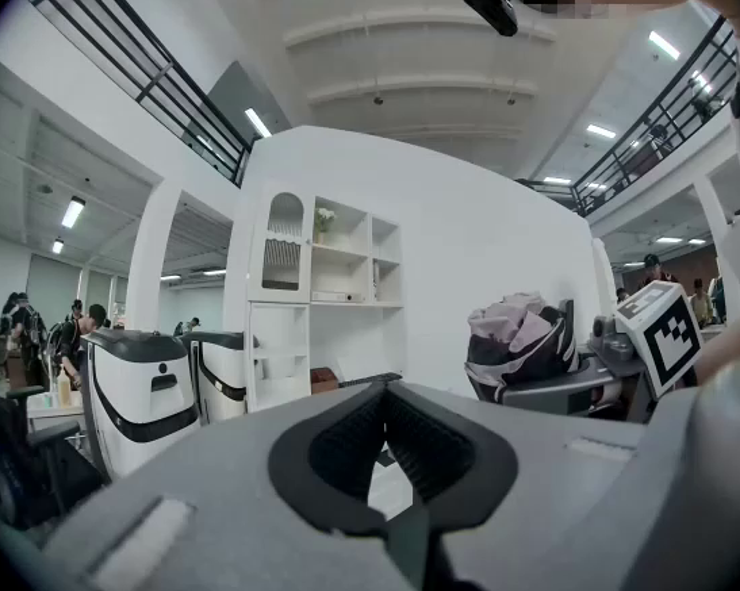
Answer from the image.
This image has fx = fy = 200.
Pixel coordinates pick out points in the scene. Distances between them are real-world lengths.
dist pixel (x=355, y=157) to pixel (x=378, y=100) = 2.72 m.
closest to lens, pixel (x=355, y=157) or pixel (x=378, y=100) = Pixel (x=355, y=157).
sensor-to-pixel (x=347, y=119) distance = 3.45 m.
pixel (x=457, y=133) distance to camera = 3.63 m.
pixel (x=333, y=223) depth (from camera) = 1.25 m.
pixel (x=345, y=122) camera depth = 3.52 m.
